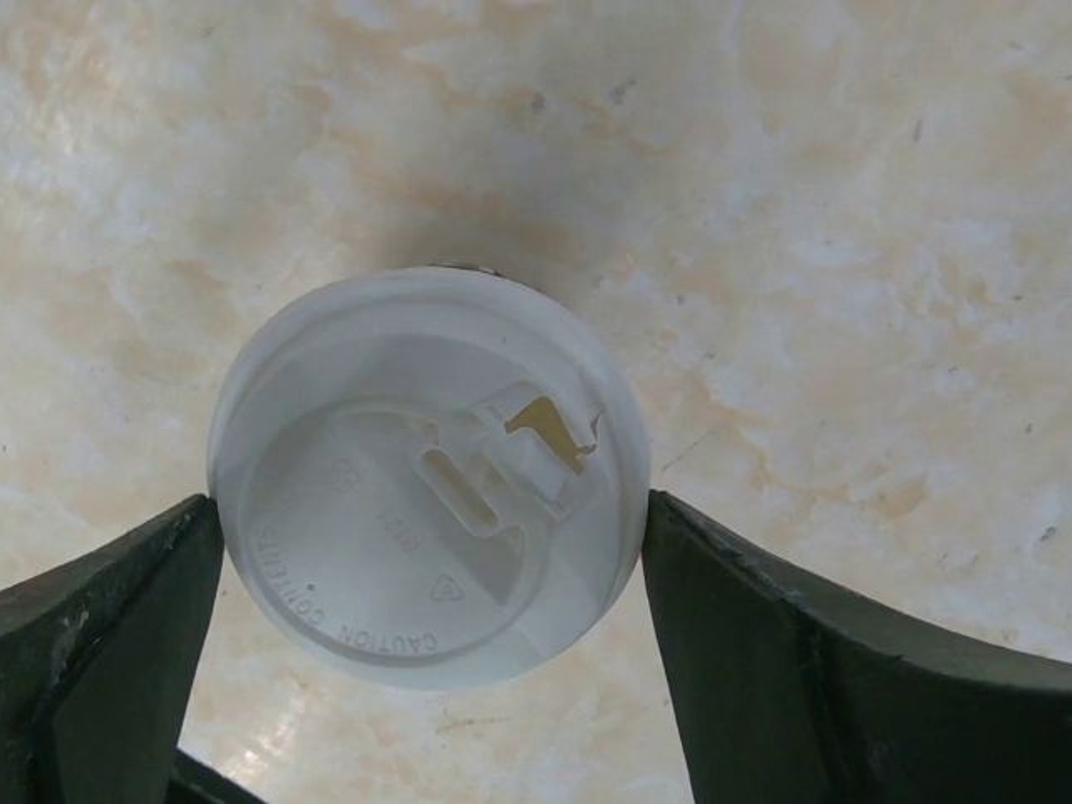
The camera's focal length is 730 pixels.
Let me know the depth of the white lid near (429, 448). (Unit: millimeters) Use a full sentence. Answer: Along the camera's viewing axis, the white lid near (429, 448) is 128 millimeters out.
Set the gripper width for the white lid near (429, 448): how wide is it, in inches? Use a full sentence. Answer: Edge to edge, the white lid near (429, 448) spans 3.2 inches.
